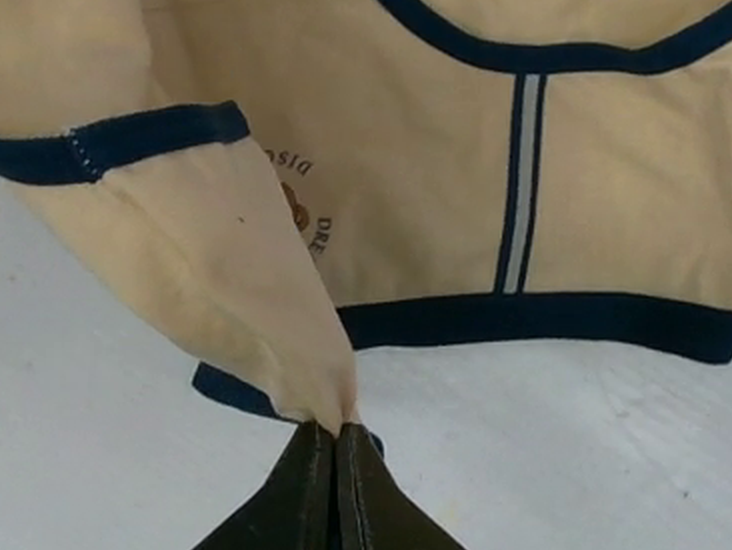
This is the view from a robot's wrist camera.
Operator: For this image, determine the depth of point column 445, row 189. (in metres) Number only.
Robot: 0.228
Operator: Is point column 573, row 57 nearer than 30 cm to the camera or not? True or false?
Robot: true
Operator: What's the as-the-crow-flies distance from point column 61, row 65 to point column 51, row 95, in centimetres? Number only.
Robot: 0.7
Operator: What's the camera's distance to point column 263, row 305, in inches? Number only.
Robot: 5.5
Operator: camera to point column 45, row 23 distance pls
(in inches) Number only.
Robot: 7.0
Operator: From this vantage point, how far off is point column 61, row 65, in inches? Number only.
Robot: 7.1
